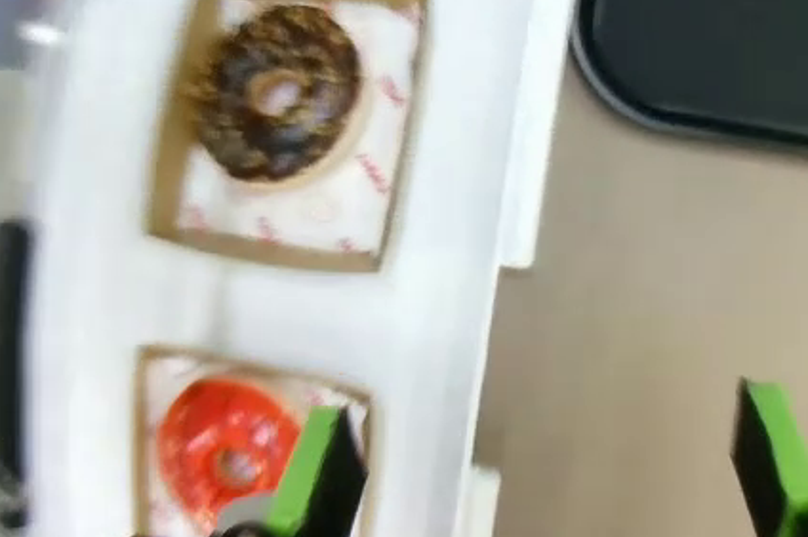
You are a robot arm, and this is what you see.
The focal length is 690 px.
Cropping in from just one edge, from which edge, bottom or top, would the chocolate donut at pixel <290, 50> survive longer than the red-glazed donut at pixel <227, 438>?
Bottom
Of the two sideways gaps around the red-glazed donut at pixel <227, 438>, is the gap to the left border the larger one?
No
